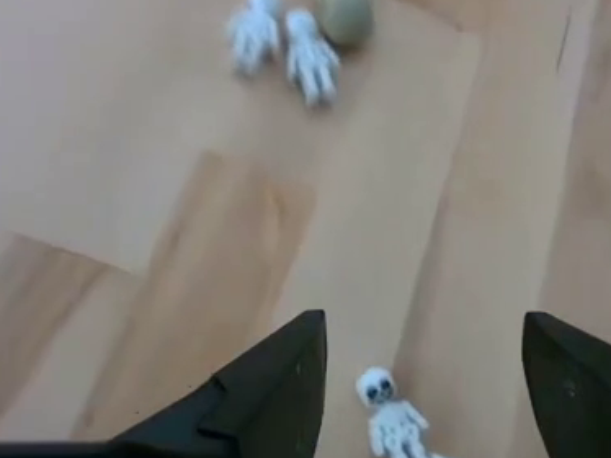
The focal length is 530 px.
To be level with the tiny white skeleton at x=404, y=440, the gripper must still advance 3.6 cm.
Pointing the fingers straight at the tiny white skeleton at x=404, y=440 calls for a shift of 0.2 cm left and 5.8 cm down.
